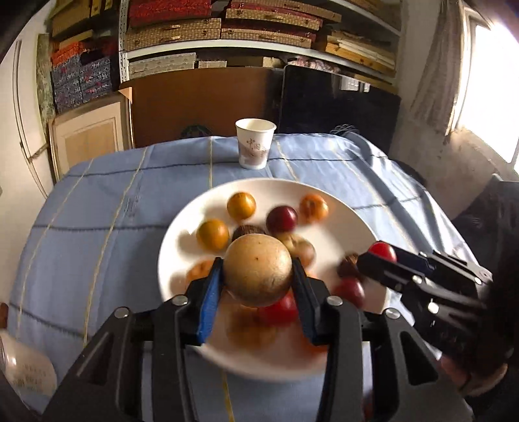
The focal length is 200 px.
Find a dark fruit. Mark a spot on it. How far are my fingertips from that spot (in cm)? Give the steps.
Where the fingertips would meet: at (256, 266), depth ~ 13.1 cm
Dark fruit: at (282, 218), depth ~ 23.3 cm
Ahead = object depth - fingertip depth = 23.3 - 13.1 = 10.2 cm
Right of the fingertips ~ 3.0 cm
Down from the fingertips ~ -2.9 cm
Distance = sqrt(ahead**2 + right**2 + down**2) = sqrt(10.2**2 + 3.0**2 + (-2.9)**2) = 11.0 cm
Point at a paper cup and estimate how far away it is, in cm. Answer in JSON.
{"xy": [255, 134], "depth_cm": 32.0}
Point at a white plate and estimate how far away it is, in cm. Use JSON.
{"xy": [343, 232], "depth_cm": 25.7}
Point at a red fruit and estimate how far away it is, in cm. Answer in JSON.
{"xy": [350, 289], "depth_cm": 16.5}
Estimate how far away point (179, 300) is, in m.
0.077
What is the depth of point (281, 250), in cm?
11.2
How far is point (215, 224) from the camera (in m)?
0.212
